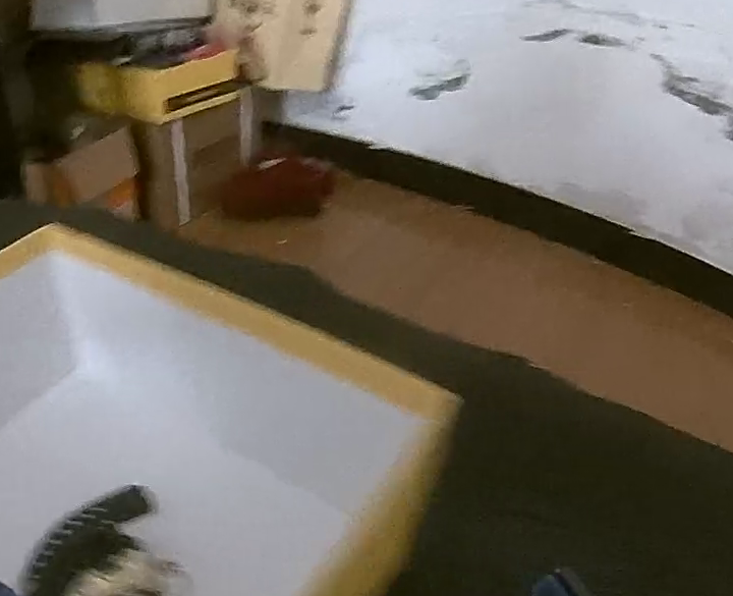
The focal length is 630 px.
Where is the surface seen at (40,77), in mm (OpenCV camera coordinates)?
(-723, -543, 1246)

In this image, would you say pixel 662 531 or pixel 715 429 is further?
pixel 715 429

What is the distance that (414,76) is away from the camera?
1.503 meters

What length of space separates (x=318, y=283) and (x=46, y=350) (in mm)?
216

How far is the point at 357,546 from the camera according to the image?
189 mm

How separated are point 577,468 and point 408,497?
6.47 inches

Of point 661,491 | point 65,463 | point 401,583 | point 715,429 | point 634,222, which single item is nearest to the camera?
point 401,583

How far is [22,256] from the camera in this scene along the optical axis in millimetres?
303

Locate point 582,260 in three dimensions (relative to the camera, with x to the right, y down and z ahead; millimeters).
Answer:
(538, -107, 1494)

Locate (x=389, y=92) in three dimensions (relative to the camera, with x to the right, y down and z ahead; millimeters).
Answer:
(69, -532, 1555)

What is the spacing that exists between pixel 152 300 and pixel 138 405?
0.086 metres

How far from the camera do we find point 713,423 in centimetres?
108.3

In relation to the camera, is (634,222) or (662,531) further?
(634,222)

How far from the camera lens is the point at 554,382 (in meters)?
0.420

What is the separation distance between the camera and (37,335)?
1.081 feet

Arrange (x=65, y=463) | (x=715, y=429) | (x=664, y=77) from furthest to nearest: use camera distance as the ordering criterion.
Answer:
(x=664, y=77), (x=715, y=429), (x=65, y=463)

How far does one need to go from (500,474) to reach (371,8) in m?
1.386

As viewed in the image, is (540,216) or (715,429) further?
(540,216)

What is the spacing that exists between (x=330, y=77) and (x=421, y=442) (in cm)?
153.0

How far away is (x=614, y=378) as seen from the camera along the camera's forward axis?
1.153 metres

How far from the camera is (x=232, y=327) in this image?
27.1 cm

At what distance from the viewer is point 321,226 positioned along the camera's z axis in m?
1.467

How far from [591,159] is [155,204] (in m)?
1.012
